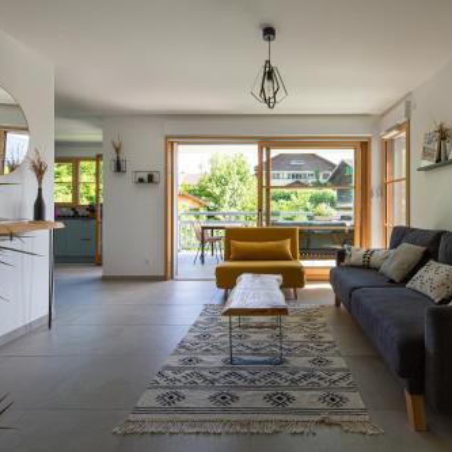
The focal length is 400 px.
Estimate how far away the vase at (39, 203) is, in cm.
352.9
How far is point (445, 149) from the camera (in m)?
3.90
